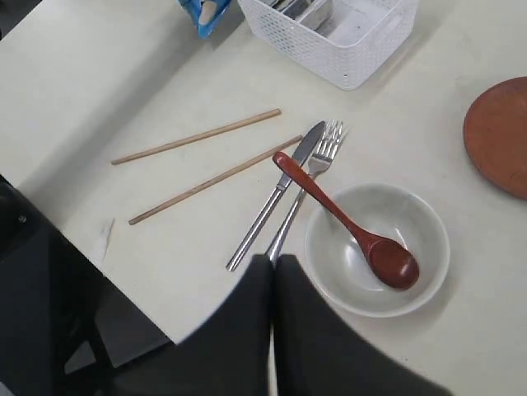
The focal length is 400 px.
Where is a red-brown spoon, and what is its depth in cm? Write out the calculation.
Position in the image: (390, 261)
Endpoints: (280, 151), (413, 284)
Size in pixels = √((413 - 280)² + (284 - 151)²) = 188 px
True size ≈ 17.7 cm
Depth = focal length · true size / size in pixels = 400 · 17.7 / 188 = 37.7 cm
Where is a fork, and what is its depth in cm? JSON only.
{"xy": [321, 160], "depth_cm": 47.8}
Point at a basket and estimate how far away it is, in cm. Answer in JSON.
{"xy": [344, 63], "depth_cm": 46.2}
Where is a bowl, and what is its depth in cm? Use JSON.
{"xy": [384, 209], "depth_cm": 41.8}
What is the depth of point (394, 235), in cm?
42.3
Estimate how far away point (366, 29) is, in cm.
54.4
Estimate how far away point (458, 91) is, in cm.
47.8
